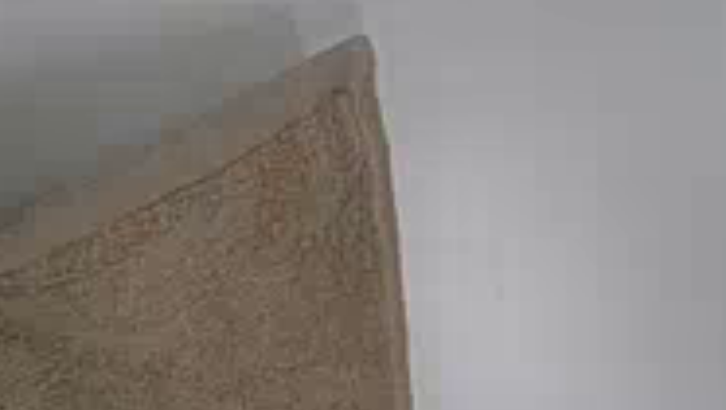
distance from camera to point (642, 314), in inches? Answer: About 15.1 in.
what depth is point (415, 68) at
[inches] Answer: Around 11.5 in.
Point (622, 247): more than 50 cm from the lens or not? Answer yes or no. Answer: no
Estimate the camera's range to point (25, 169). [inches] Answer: Depth: 8.9 in.
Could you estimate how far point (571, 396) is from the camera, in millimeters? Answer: Its depth is about 371 mm.
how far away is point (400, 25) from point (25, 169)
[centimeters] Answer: ~13.0 cm
